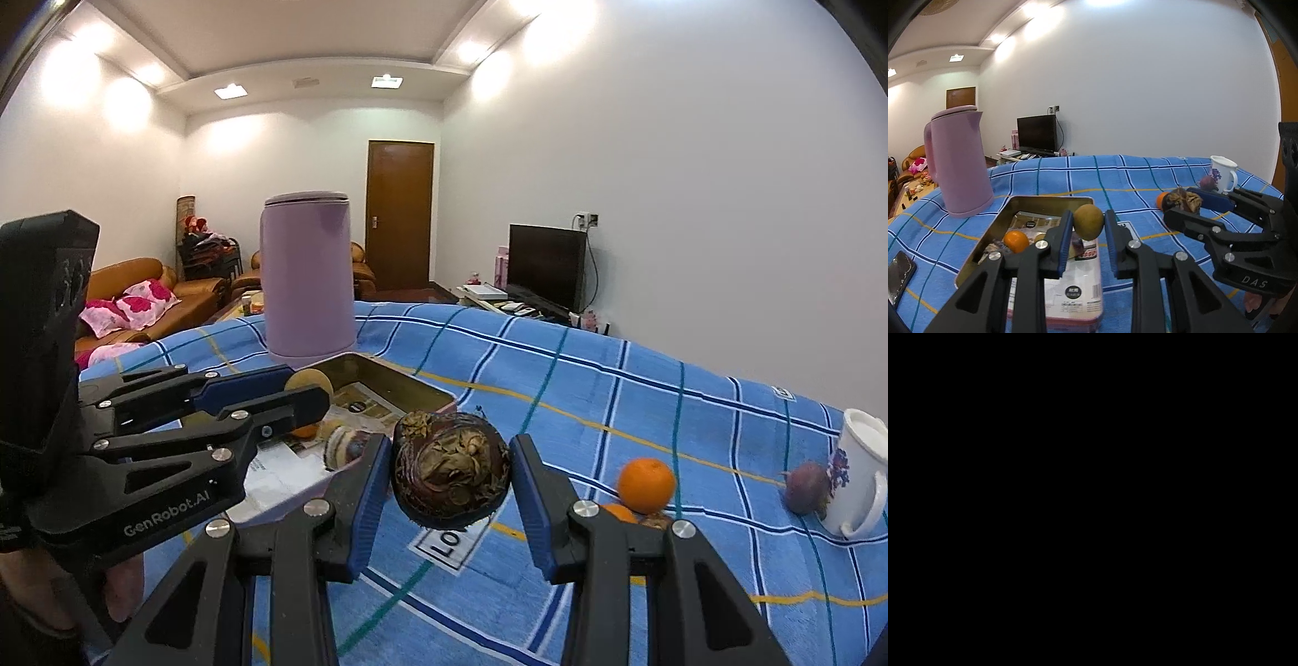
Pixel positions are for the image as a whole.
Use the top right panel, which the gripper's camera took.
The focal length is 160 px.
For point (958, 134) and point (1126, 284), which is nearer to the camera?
point (1126, 284)

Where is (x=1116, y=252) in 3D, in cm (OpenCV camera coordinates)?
(1.4, 4.0, 7.3)

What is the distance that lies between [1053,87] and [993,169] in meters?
1.677

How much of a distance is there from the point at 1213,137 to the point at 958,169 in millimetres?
1514

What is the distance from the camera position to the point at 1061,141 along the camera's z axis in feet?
6.060

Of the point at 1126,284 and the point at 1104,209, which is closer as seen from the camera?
the point at 1126,284

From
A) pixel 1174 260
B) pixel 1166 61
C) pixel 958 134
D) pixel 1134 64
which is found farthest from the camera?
pixel 1134 64

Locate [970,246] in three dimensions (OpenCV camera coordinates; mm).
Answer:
(-189, 114, 178)

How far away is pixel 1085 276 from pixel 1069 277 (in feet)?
0.067

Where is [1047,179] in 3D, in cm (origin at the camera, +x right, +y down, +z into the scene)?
(-10.2, 0.9, 37.5)

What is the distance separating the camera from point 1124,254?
7.2 centimetres

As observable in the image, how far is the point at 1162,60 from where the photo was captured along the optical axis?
3.237 ft

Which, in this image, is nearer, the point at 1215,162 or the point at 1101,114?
the point at 1215,162

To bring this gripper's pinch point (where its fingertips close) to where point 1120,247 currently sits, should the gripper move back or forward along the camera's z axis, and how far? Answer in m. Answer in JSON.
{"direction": "back", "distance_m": 0.055}

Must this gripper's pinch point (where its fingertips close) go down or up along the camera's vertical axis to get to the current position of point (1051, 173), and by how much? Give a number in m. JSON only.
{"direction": "up", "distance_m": 0.039}

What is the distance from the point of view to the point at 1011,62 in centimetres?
197.7

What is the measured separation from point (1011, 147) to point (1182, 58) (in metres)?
2.756

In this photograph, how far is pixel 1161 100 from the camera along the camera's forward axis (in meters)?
1.131

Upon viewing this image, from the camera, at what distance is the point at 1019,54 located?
5.954 feet

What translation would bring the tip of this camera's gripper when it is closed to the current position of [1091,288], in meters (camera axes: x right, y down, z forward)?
(0.003, 0.094, 0.015)

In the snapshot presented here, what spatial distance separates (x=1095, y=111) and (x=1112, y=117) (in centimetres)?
20.5

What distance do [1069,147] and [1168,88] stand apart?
1.239m

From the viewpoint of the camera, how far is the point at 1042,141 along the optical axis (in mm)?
1858

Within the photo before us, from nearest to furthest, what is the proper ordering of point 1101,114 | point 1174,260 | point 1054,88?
point 1174,260, point 1101,114, point 1054,88

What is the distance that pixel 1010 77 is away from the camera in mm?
2074

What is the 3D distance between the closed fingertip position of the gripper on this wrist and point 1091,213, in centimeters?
1.6

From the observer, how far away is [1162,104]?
1.141 m
